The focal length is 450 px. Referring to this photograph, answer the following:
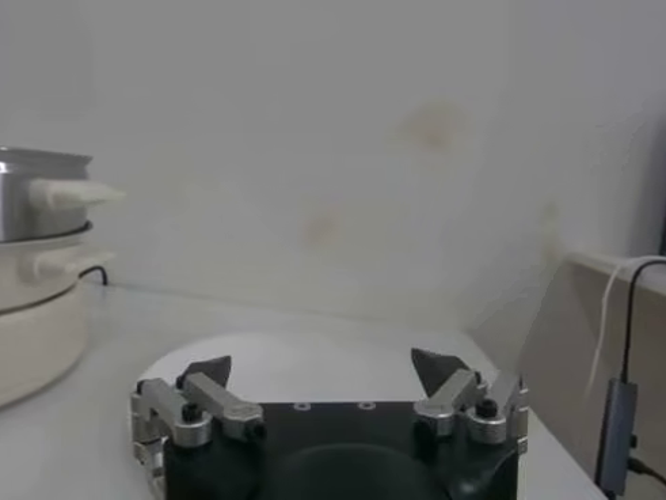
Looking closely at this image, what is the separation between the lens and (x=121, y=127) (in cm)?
73.1

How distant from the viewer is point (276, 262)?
742mm

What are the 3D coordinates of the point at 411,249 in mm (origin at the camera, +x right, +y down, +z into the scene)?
(126, -1, 738)

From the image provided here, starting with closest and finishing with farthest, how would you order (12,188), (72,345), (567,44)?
(12,188), (72,345), (567,44)

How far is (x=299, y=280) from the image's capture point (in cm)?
74.5

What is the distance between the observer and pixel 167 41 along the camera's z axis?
28.39 inches

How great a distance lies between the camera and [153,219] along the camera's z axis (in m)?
0.74

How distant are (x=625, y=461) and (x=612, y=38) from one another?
585mm

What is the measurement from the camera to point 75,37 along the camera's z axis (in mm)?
723

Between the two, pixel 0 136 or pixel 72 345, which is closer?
pixel 72 345

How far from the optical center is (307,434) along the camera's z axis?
0.15 m

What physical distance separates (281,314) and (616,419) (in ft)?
1.50

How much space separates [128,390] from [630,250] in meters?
0.76

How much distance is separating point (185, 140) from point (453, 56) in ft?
1.46

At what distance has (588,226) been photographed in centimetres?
73.4

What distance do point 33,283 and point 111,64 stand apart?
0.51 meters

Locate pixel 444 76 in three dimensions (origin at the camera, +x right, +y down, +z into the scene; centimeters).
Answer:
(16.9, -26.4, 70.0)

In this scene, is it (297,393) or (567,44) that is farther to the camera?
(567,44)

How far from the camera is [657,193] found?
729 mm

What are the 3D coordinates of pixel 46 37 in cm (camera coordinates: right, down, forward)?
(-48.3, -35.8, 72.3)

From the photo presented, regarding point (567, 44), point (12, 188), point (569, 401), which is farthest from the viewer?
point (569, 401)

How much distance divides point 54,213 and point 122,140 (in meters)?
0.40
